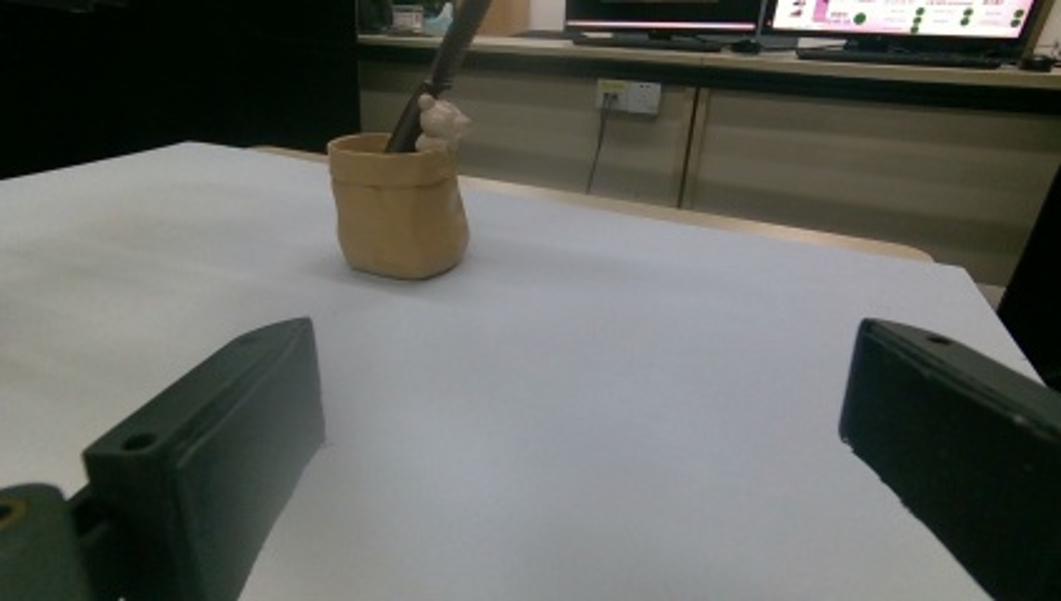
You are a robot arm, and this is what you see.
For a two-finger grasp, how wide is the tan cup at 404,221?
7.5 cm.

